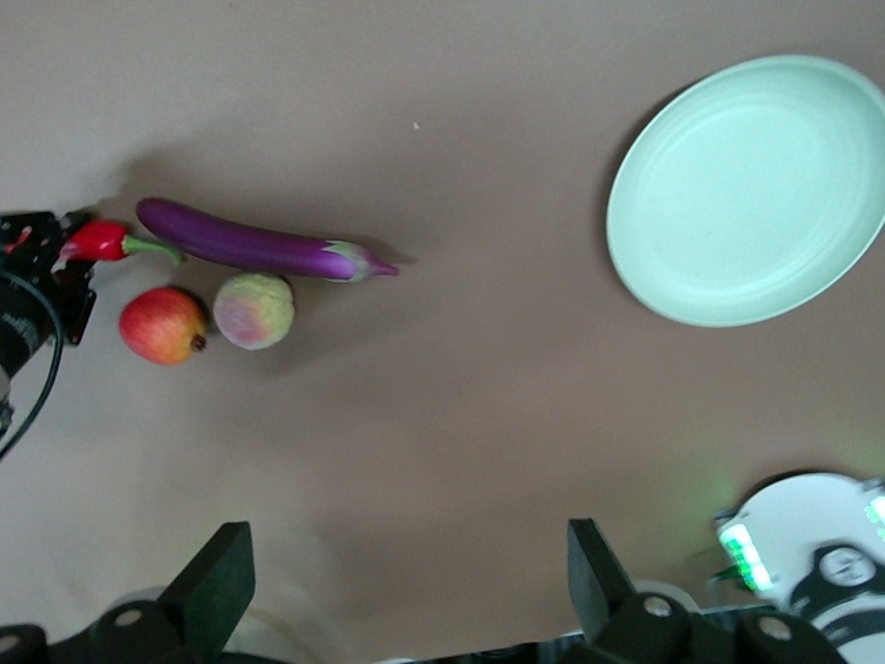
Q1. Suppose the mottled pink-and-green fruit at (253, 310) gets flicked horizontally so it crosses the whole picture before leaving. Does it go left or right?
A1. right

Q2. From the camera's own point of view, is the eggplant toward its left or right?
A2. left

